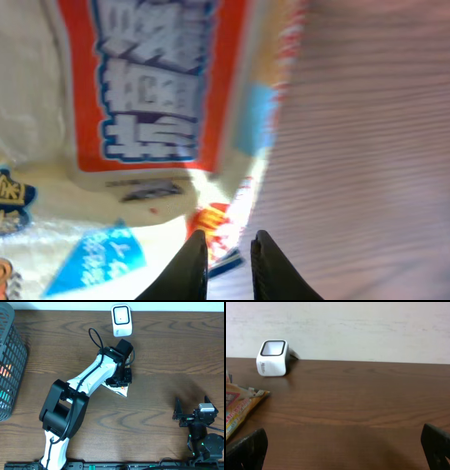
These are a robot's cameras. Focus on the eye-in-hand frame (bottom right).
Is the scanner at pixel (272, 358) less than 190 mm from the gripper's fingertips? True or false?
False
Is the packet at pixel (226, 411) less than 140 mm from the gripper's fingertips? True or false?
False
